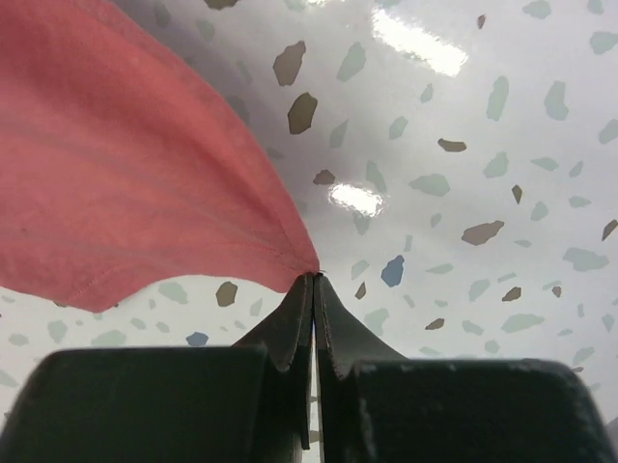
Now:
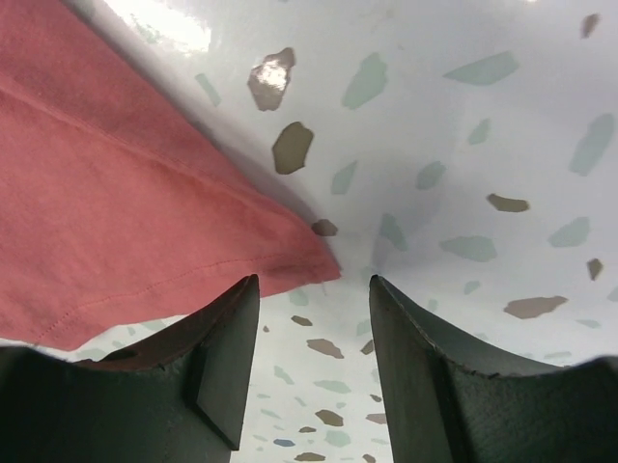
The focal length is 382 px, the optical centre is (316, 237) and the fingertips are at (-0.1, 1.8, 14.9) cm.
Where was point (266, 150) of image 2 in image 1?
[284, 116]
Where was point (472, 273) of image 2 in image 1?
[435, 207]
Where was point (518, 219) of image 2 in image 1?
[460, 157]
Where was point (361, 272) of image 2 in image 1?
[354, 216]
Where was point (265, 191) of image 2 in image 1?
[281, 149]
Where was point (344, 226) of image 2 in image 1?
[339, 174]
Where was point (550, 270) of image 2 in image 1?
[488, 198]
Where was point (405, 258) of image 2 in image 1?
[386, 199]
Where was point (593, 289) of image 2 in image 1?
[520, 212]
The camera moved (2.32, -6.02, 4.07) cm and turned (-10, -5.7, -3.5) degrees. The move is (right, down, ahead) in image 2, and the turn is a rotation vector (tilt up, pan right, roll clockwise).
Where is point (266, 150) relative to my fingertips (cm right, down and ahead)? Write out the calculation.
Same point in image 1: (284, 116)
Lens distortion: small
With the camera's turn undone = (284, 116) rotated by (10, 5.7, 3.5) degrees = (331, 37)
Disparity in y = 37 − 150 = -113 px
Pixels from centre = 37 − 237 = -200 px
Depth = (focal length × move down − pixels from centre × move ahead) ÷ disparity = (382 × (-6.02) − (-200) × 4.07) ÷ (-113) = (-2299.64 − (-814)) ÷ (-113) = -1485.64 ÷ (-113) = 13.1 cm
Right of the camera = (x − centre x) × depth ÷ focal length = (266 − 316) × 13.1 ÷ 382 = -1.7 cm
Down from the camera = (y − centre y) × depth ÷ focal length = (150 − 237) × 13.1 ÷ 382 = -3.0 cm
From the fingertips = (right, down, depth) − fingertips = (-1.7, -3.0, 13.1) − (-0.1, 1.8, 14.9) = (-1.6, -4.8, -1.8) cm
Between the fingers? no
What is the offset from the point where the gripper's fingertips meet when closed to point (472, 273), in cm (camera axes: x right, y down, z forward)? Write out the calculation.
Same point in image 1: (435, 207)
Lens distortion: small
With the camera's turn undone = (435, 207) rotated by (10, 5.7, 3.5) degrees = (486, 145)
Disparity in y = 145 − 273 = -128 px
Pixels from centre = 145 − 237 = -92 px
Depth = (focal length × move down − pixels from centre × move ahead) ÷ disparity = (382 × (-6.02) − (-92) × 4.07) ÷ (-128) = (-2299.64 − (-374.44)) ÷ (-128) = -1925.2 ÷ (-128) = 15.0 cm
Right of the camera = (x − centre x) × depth ÷ focal length = (472 − 316) × 15.0 ÷ 382 = 6.1 cm
Down from the camera = (y − centre y) × depth ÷ focal length = (273 − 237) × 15.0 ÷ 382 = 1.4 cm
From the fingertips = (right, down, depth) − fingertips = (6.1, 1.4, 15.0) − (-0.1, 1.8, 14.9) = (6.2, -0.4, 0.1) cm
Between the fingers? no
